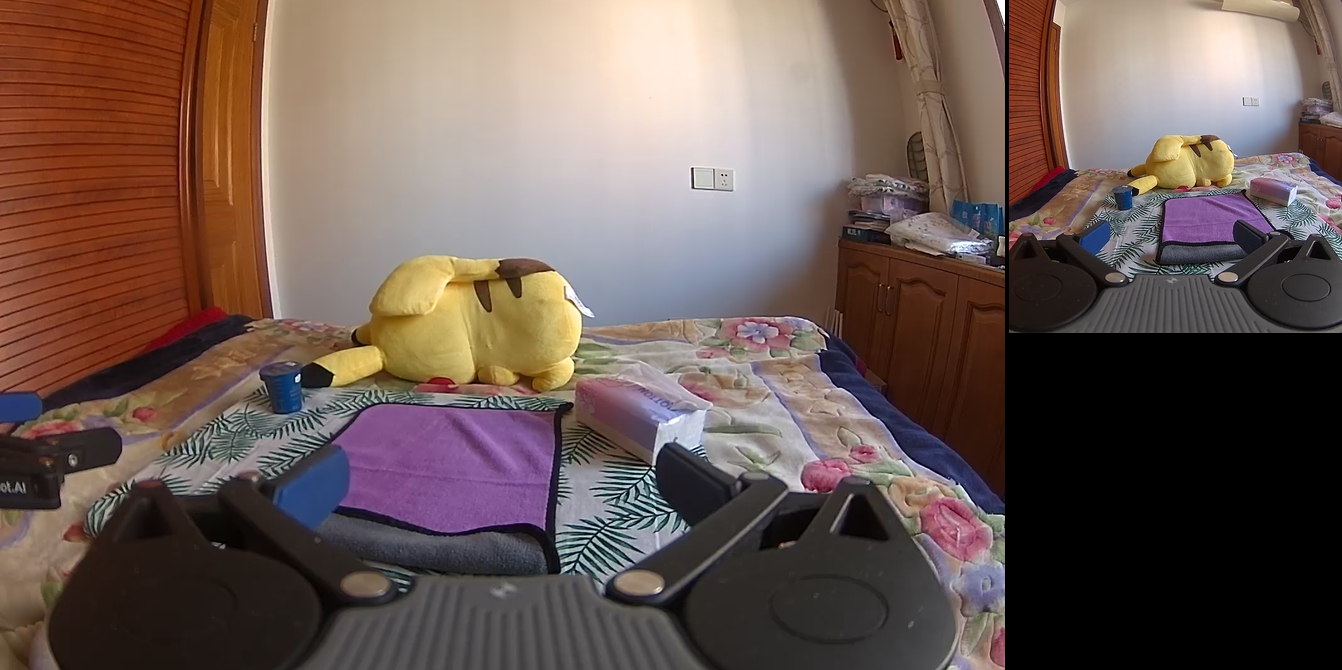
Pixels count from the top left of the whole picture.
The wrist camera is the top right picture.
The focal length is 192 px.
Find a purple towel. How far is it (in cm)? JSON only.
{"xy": [1209, 217], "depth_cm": 50.7}
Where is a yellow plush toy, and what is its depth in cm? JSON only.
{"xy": [1189, 161], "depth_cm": 78.9}
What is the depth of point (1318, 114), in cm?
137.3
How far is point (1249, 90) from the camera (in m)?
1.627
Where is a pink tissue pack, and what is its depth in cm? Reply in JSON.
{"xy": [1274, 191], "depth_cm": 55.3}
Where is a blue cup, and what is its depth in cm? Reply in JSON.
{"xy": [1123, 197], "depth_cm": 58.0}
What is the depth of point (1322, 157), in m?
1.363
